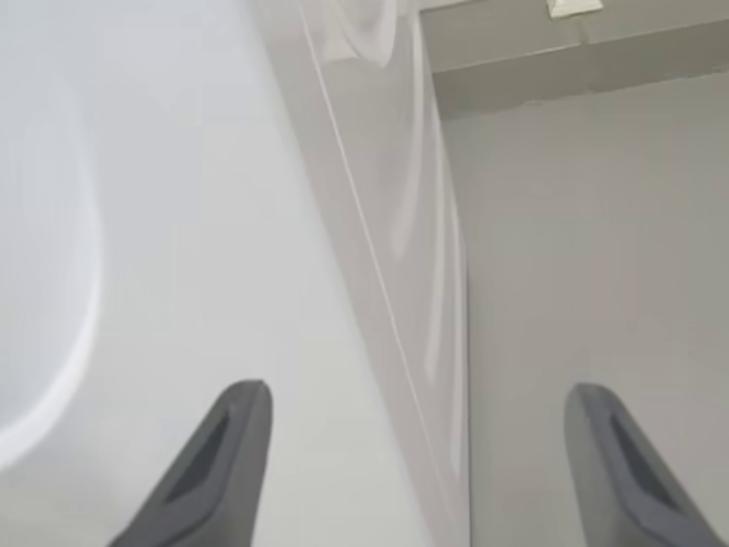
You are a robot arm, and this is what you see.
(1) Depth reading at the point at 459,161 in centimeters?
Solution: 87.1 cm
(2) 150 cm: is the point at 620,256 farther than that from the camera?
Solution: nope
(3) What's the depth to the point at 327,183 in centimeters?
Solution: 26.6 cm
(4) please estimate depth for the point at 312,357
Use centimeters.
Solution: 30.0 cm
